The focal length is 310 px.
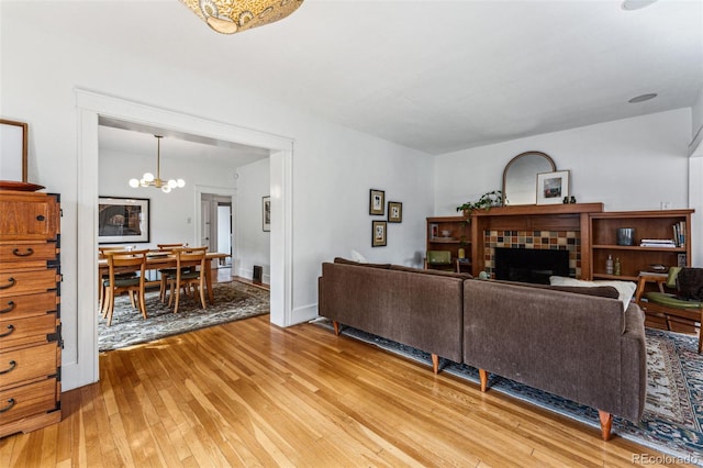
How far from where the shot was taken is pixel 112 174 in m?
5.67

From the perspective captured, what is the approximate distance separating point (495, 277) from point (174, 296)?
207 inches

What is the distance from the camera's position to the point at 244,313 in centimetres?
411

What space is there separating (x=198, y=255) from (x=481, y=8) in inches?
166

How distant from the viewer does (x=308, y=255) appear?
3.88m

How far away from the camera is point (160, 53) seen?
8.27ft

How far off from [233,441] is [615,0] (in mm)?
3475

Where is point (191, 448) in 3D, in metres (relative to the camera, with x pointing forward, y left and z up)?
(1.66, 0.86, -1.16)

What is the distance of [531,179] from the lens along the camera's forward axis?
4844mm

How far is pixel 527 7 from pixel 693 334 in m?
3.85

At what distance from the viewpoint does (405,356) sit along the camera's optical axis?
9.34ft

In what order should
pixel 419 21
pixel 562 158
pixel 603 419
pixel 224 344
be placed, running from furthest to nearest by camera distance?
pixel 562 158, pixel 224 344, pixel 419 21, pixel 603 419

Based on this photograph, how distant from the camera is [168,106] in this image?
272 centimetres

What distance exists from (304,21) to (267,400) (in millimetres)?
2629

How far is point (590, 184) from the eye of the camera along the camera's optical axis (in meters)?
4.38

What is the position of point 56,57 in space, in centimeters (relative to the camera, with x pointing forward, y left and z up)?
(222, 213, 127)

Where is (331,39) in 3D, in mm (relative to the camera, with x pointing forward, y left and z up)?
(2318, 153, 1473)

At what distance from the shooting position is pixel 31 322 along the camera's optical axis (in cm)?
181

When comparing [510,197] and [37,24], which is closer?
[37,24]

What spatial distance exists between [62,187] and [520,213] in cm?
524

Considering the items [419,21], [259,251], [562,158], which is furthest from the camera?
[259,251]

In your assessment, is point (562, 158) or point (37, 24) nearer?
point (37, 24)
